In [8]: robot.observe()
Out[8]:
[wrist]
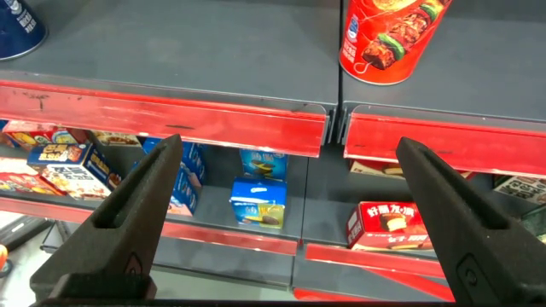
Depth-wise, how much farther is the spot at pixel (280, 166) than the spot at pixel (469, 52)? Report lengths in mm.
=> around 330 mm
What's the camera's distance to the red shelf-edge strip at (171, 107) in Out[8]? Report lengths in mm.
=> around 241 mm
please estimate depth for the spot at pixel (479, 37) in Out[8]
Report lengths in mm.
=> around 263 mm
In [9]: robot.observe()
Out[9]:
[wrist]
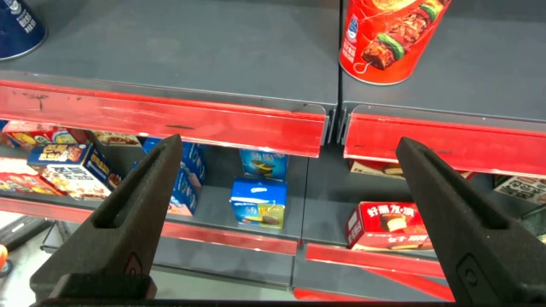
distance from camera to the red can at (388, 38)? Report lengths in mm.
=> around 201 mm
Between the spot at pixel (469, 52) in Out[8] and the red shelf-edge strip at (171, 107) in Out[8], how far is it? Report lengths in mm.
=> around 273 mm
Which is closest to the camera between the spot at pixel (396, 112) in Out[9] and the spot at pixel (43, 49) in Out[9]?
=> the spot at pixel (396, 112) in Out[9]
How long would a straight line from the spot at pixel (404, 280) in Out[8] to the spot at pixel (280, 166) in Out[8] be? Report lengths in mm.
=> around 586 mm
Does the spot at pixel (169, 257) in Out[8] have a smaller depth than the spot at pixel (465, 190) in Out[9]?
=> no
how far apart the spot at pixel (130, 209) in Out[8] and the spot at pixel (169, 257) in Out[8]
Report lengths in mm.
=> around 942 mm
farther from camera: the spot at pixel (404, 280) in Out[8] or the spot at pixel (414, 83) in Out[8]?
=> the spot at pixel (404, 280) in Out[8]
